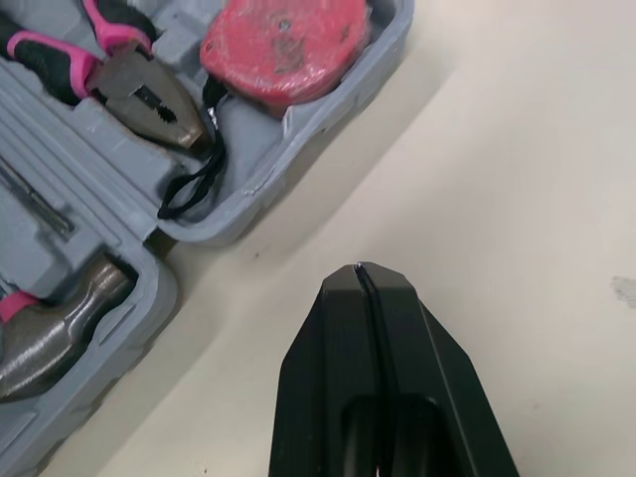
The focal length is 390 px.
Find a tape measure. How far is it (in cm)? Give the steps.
Position in the image: (282, 42)
Edges: (200, 58), (356, 58)
Size in the image = 356 - 200 = 156 px
Physical size ~ 5.8 cm
Distance = focal length * physical size / size in the image = 390 * 5.8 / 156 = 14.5 cm
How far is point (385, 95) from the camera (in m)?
0.149
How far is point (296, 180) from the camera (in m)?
0.145
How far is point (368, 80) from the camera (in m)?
0.139
